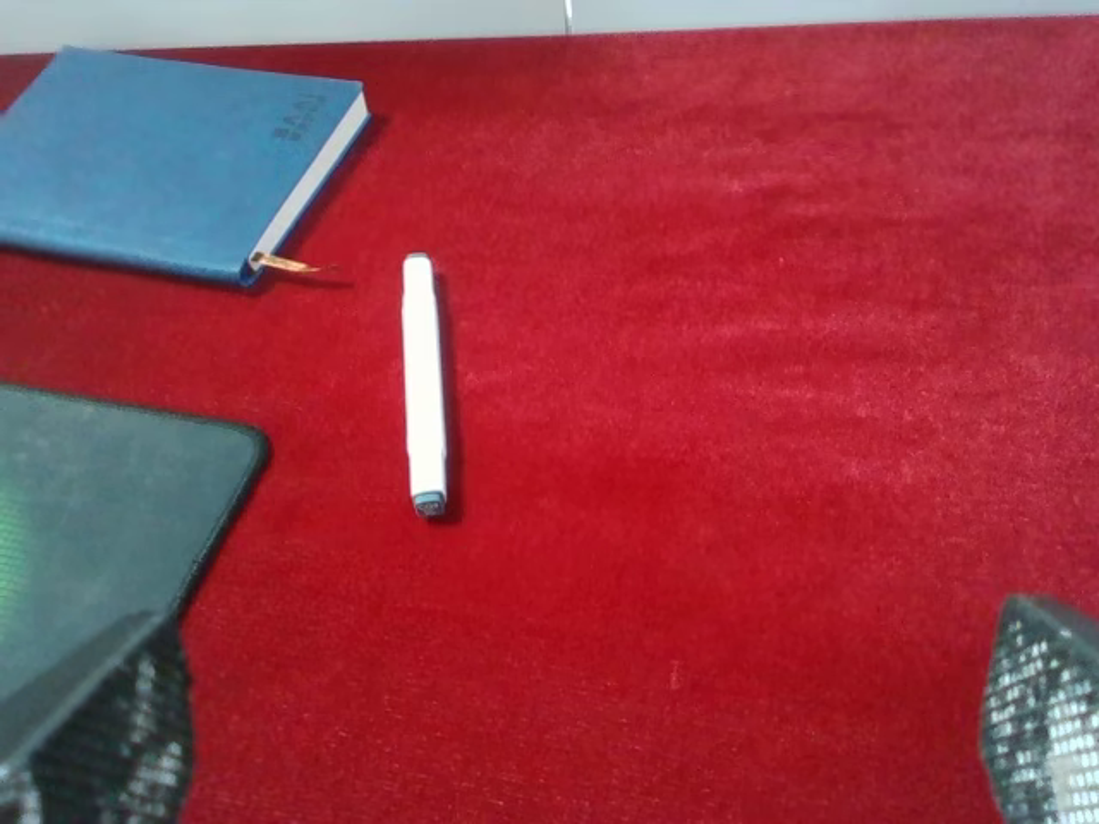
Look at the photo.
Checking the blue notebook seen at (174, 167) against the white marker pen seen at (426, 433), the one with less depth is the white marker pen.
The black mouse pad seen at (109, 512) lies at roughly 45.2 cm from the camera.
